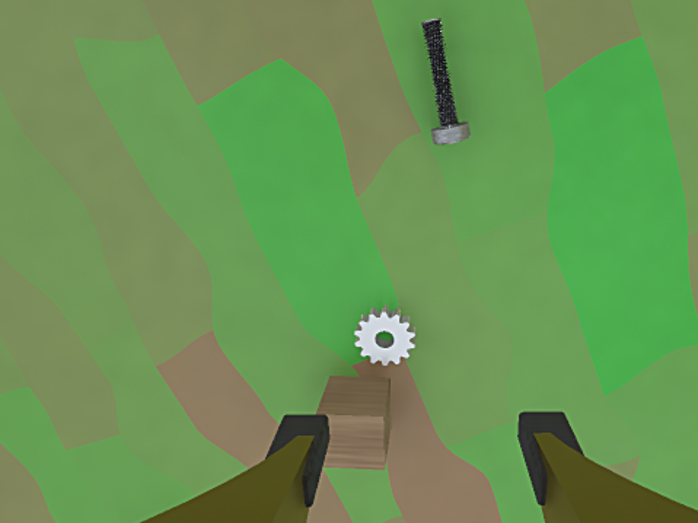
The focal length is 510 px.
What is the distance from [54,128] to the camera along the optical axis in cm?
23.6

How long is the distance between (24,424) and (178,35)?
0.759ft

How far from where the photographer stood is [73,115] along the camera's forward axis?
0.23m

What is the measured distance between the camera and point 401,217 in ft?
0.73

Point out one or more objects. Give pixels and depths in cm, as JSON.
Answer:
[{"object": "cube", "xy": [357, 421], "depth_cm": 22.7}, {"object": "bolt", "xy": [445, 93], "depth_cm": 19.0}, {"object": "gear", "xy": [385, 324], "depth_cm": 23.3}]

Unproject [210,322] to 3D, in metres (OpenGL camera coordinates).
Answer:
(-0.066, -0.031, -0.258)

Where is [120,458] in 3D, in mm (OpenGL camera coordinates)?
(-127, -113, -301)

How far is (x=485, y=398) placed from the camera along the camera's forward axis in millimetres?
246

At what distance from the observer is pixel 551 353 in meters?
0.23

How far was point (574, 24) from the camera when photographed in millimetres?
183

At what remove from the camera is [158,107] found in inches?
8.82

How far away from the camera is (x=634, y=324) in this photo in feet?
0.72
